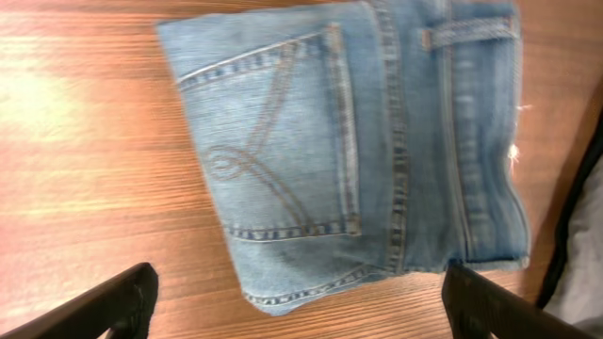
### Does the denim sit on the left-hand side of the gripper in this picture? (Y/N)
N

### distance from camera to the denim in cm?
Close to 23.2cm.

